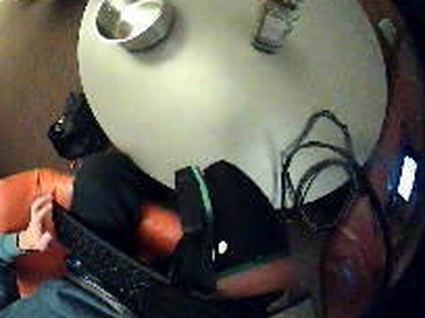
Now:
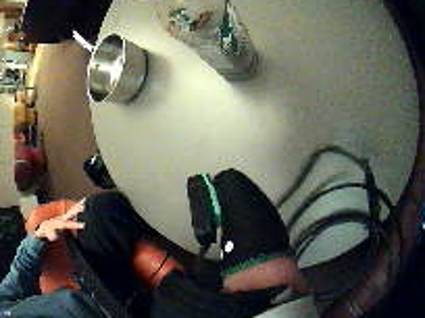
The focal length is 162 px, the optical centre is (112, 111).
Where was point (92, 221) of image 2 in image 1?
[102, 190]
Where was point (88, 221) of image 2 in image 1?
[95, 189]
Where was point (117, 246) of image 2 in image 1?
[129, 214]
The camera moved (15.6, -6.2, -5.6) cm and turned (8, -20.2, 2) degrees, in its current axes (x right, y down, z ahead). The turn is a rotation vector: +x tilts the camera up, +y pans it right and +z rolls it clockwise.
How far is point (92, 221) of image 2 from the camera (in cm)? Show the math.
Same point in image 1: (102, 190)
Lens distortion: too large to triangulate
Depth by eye ≈ 37.1 cm
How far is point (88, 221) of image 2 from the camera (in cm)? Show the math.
Same point in image 1: (95, 189)
Lens distortion: too large to triangulate
Depth by eye ≈ 38.3 cm
